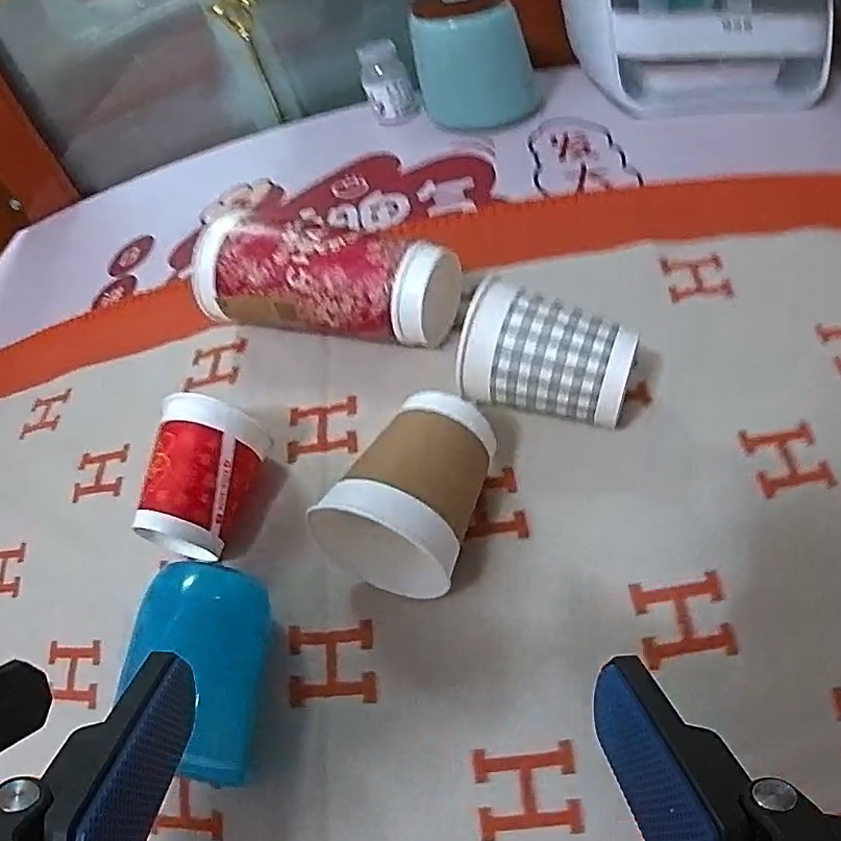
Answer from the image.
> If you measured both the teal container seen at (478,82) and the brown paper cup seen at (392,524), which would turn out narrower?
the brown paper cup
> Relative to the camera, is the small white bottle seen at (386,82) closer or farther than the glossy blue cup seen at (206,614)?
farther
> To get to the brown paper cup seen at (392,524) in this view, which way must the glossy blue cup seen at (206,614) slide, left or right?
right
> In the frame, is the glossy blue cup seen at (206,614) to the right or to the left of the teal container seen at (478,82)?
left
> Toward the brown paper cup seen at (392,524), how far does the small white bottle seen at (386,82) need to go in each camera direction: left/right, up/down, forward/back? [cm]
0.8 cm to the right; 45.2 cm down; 29.2 cm back
